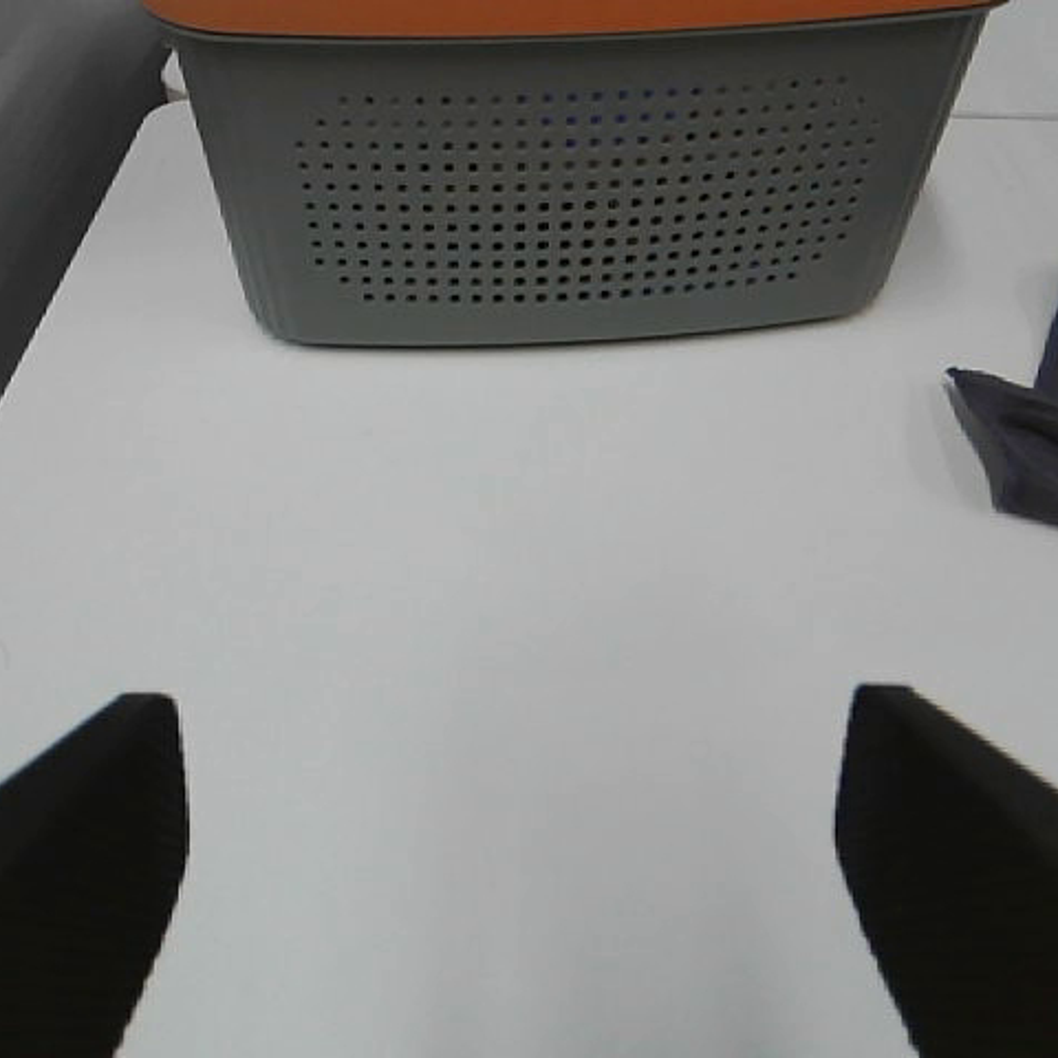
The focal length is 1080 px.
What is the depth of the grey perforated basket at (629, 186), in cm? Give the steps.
True size ~ 31.9 cm
Edges: (217, 191), (924, 171)
Size in the image = sqrt((924 - 217)**2 + (191 - 171)**2) = 707 px
Distance = focal length * true size / size in the image = 1080 * 31.9 / 707 = 48.7 cm
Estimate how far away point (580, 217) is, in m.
0.485
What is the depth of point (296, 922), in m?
0.359
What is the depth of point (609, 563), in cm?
45.9
